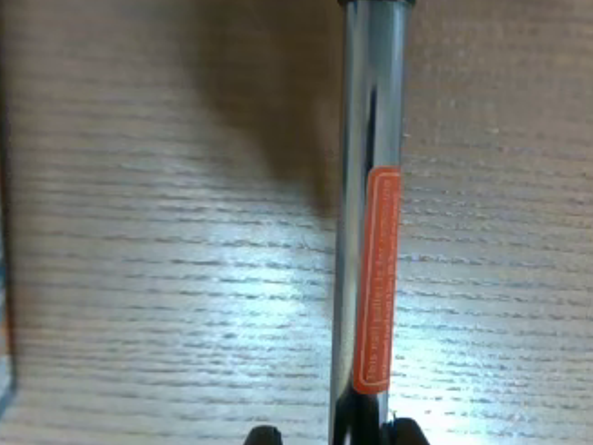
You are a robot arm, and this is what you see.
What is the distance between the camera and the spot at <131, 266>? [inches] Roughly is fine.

6 in

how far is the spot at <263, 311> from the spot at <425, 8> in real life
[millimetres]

86 mm

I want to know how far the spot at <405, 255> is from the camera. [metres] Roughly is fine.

0.15 m

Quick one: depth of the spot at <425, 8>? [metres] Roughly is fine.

0.13 m

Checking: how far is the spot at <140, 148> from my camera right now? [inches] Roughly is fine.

6 in

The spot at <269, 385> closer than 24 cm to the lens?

Yep

